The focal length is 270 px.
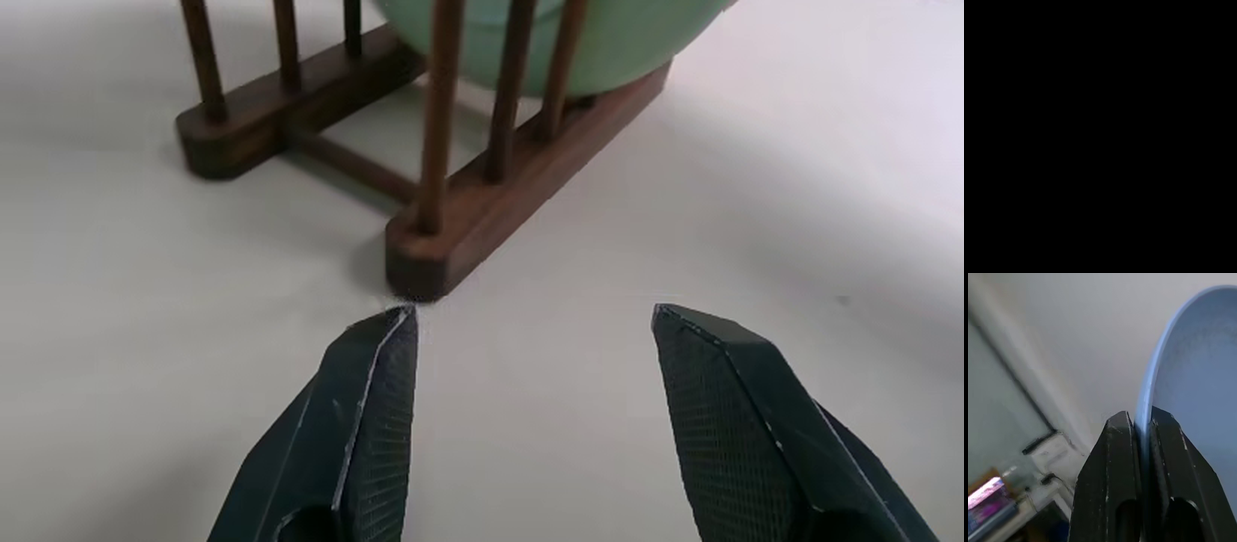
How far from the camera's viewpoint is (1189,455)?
6.8 centimetres

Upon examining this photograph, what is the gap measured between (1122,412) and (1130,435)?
0.036ft

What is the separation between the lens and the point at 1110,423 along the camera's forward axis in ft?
0.25

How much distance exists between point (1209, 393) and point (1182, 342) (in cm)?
3.1

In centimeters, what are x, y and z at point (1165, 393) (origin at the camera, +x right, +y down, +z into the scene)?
(2.9, -0.6, 12.1)

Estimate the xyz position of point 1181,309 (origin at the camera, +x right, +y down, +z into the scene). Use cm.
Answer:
(3.4, -4.2, 11.1)

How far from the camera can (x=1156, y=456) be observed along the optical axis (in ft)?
0.23

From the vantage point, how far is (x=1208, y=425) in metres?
0.14

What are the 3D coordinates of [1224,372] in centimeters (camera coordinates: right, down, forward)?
(6.9, -2.0, 14.8)

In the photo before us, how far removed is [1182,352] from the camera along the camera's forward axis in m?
0.13

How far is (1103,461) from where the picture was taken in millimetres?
67

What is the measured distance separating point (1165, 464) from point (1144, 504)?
14 mm

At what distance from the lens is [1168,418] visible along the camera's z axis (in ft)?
0.26

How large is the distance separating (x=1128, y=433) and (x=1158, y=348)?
0.107 ft

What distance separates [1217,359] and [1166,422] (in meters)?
0.09

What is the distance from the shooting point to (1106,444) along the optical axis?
7.0cm

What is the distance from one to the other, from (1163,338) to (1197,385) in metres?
0.05

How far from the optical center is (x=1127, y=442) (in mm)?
71
